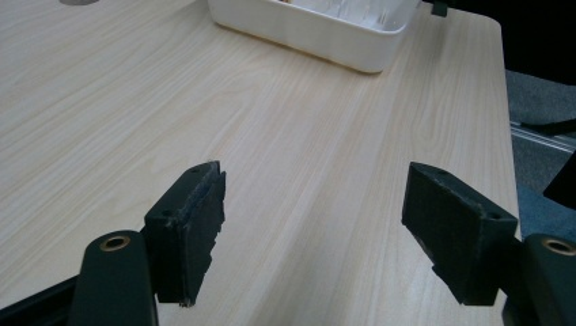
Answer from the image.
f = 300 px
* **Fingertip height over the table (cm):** 8
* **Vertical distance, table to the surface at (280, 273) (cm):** 0
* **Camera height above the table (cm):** 17
